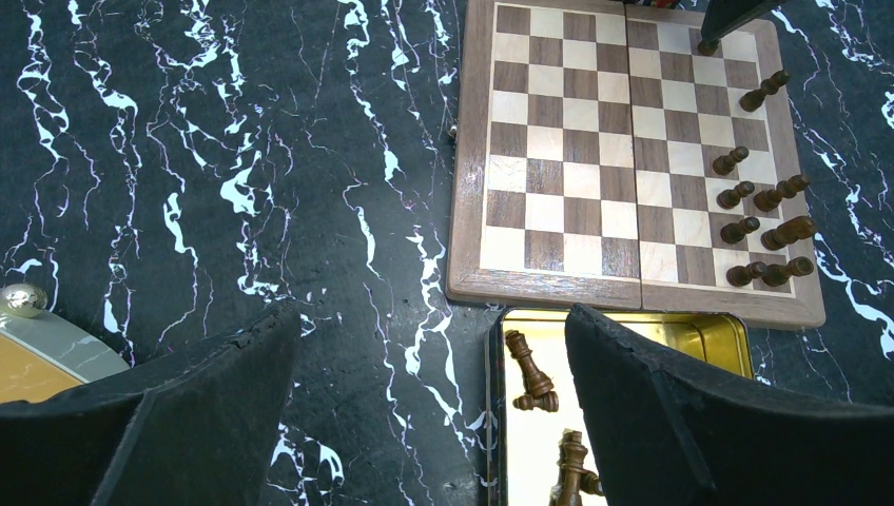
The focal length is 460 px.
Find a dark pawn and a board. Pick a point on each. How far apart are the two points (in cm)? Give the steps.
Dark pawn: pixel (753, 99), depth ~ 38.1 cm
Board: pixel (600, 121), depth ~ 37.7 cm
Offset across the image ~ 13.4 cm
Depth offset = 38.1 - 37.7 = 0.4 cm
Straight-line distance = sqrt(offset across the image**2 + depth offset**2) = sqrt(13.4**2 + 0.4**2) = 13.4 cm
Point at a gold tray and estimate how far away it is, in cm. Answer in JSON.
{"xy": [705, 334], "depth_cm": 33.6}
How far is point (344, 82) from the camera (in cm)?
40.3
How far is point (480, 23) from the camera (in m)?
0.40
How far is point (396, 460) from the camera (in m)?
0.32
